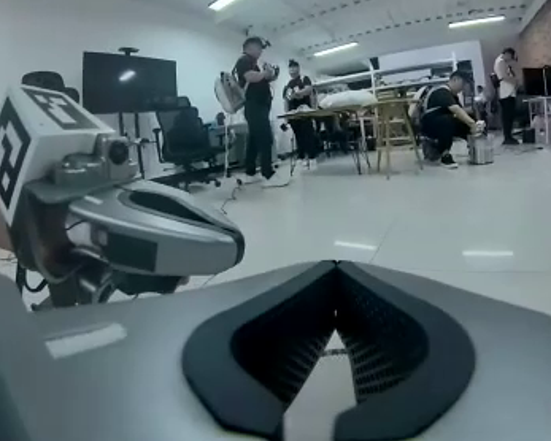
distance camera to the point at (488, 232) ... 30.2 in
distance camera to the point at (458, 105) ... 72.6 in
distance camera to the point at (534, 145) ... 81.3 in
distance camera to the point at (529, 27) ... 72.4 in
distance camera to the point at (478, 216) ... 36.0 in
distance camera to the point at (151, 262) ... 5.1 in
